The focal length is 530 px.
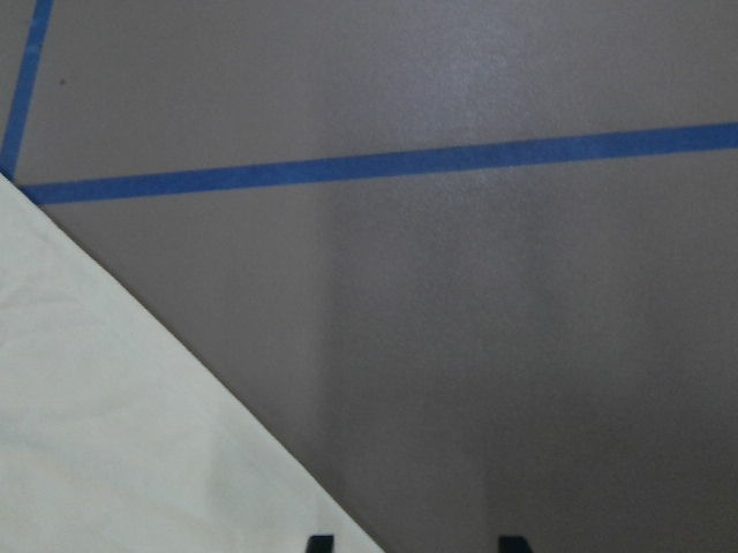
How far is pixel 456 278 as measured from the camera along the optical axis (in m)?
0.189

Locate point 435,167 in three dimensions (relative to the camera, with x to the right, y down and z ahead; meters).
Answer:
(0.025, -0.041, 0.202)

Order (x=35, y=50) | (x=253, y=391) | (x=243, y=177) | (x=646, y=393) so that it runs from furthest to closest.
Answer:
1. (x=35, y=50)
2. (x=243, y=177)
3. (x=253, y=391)
4. (x=646, y=393)

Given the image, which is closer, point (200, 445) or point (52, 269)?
point (200, 445)

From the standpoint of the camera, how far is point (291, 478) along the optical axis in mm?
179

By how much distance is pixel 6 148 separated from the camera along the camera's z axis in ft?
0.791

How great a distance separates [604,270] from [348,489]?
0.371ft

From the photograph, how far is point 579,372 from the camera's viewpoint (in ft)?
0.570

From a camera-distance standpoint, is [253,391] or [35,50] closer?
[253,391]

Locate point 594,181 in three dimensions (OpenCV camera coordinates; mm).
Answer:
(80, -33, 190)

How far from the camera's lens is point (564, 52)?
207 mm

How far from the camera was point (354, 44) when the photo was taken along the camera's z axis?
22.4 centimetres

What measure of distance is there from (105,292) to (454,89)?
0.159m

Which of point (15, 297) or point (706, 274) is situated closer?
point (706, 274)

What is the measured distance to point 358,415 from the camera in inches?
7.16

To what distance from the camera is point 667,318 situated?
0.174m

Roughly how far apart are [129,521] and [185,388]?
48 mm

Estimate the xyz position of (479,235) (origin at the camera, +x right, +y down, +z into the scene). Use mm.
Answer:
(39, -14, 192)

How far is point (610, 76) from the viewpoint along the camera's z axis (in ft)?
0.658

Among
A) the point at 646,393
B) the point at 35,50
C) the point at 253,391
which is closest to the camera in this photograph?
the point at 646,393

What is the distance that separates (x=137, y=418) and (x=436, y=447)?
0.108m

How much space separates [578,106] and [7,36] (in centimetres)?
27.0

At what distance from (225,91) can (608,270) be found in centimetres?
16.9
